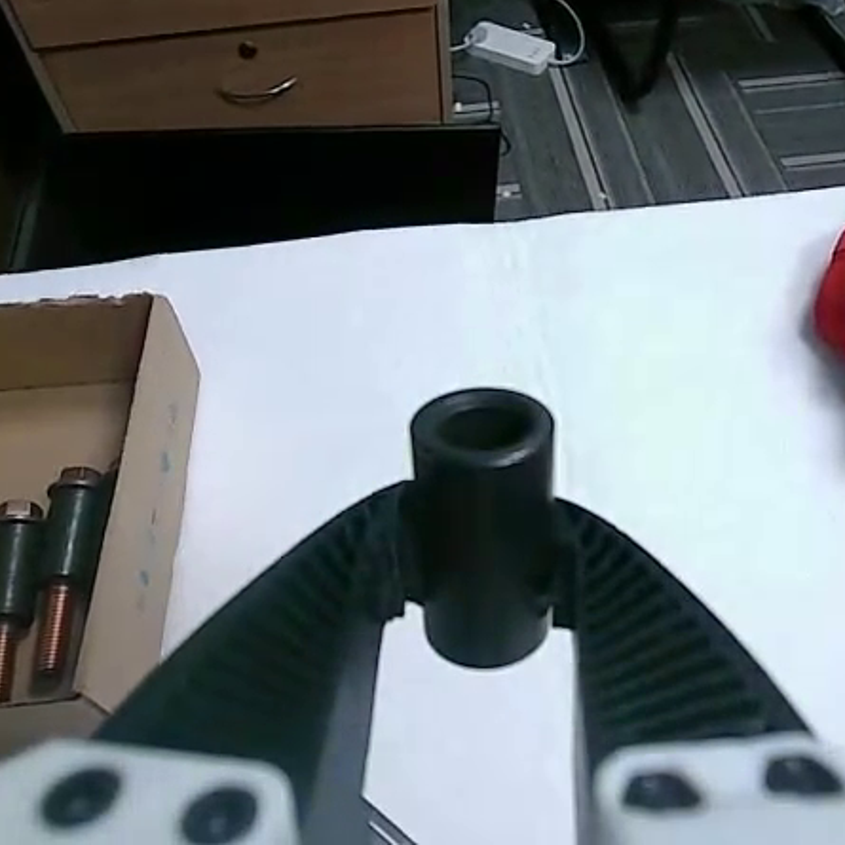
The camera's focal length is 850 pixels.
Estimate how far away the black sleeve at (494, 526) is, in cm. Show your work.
Real size ≈ 2.2 cm
Opposite edges: (408, 531), (556, 524)
Apparent size = √((556 - 408)² + (531 - 524)²) = 148 px
Distance = focal length × real size / apparent size = 850 × 2.2 / 148 = 12.6 cm
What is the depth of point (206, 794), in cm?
7.3
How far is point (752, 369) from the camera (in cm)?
36.0
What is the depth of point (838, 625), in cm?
29.6
